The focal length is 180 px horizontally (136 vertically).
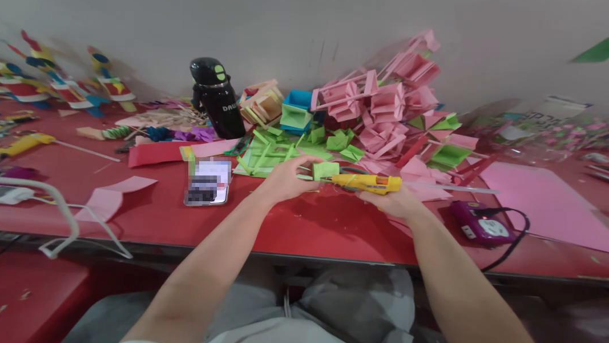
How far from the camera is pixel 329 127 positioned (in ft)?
2.004

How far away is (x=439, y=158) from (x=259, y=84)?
0.543m

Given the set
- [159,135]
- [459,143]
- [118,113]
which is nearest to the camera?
[459,143]

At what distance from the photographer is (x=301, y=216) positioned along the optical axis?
0.336 metres

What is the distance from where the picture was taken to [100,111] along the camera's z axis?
58.2 cm

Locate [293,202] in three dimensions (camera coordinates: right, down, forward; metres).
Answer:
(-0.024, 0.084, 0.364)

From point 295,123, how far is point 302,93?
0.107 metres

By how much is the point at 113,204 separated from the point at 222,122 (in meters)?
0.332

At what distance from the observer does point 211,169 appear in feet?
1.353

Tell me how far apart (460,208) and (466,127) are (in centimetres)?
51.6

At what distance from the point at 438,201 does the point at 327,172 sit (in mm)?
270

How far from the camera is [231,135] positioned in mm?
517

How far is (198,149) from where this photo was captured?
46.0cm

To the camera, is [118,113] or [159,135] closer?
[159,135]

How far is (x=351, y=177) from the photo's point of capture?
12.00 inches

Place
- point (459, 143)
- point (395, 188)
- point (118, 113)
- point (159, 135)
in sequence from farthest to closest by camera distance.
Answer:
point (118, 113) → point (159, 135) → point (459, 143) → point (395, 188)

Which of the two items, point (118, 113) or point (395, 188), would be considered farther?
point (118, 113)

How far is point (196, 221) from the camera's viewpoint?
0.315m

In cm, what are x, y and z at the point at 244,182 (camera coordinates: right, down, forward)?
(-13.7, 3.4, 39.3)

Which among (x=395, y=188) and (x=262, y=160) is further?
(x=262, y=160)

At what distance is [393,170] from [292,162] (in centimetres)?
30.3

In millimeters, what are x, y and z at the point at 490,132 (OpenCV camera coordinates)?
(588, -161, 639)

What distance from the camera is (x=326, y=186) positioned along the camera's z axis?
412 mm
